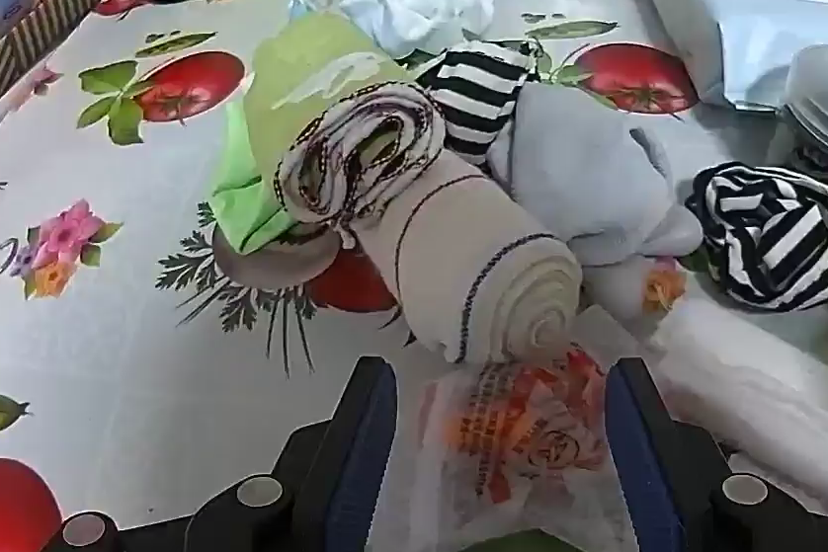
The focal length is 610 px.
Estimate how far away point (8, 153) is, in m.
0.267
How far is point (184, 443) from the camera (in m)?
0.166
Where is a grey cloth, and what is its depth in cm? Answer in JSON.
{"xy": [578, 161], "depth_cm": 19.6}
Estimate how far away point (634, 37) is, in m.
0.334
